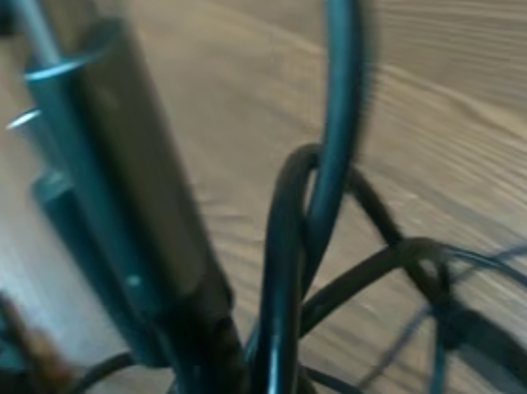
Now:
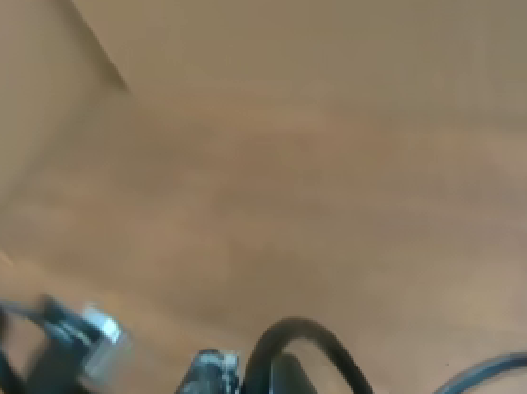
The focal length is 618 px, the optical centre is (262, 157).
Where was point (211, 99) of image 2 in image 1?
out of view
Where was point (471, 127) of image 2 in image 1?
out of view
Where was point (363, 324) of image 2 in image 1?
[498, 33]
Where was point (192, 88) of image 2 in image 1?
out of view
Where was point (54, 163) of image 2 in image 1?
out of view
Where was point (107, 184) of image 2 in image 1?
out of view
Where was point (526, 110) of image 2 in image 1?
out of view
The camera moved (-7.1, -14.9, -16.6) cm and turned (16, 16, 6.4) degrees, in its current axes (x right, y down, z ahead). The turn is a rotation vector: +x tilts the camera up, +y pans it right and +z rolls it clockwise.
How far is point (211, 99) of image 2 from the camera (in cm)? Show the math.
Same point in image 1: out of view, so can't triangulate
Depth ≈ 105.3 cm
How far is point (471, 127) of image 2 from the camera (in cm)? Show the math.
Same point in image 1: out of view, so can't triangulate
Depth ≈ 78.6 cm
